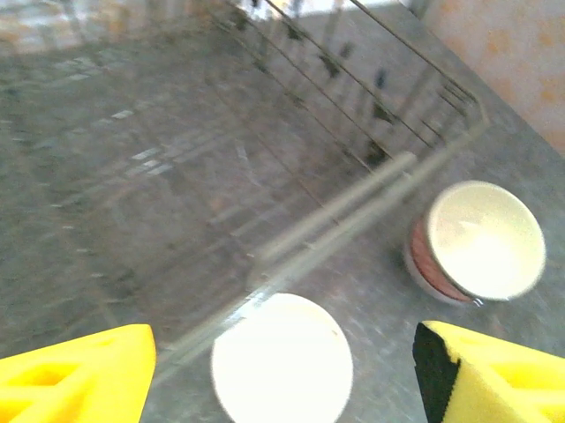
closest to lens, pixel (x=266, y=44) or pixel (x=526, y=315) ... pixel (x=526, y=315)
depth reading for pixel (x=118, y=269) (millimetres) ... 366
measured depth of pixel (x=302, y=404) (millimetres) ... 297
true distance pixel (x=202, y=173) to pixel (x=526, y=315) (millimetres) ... 430
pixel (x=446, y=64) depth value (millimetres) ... 654
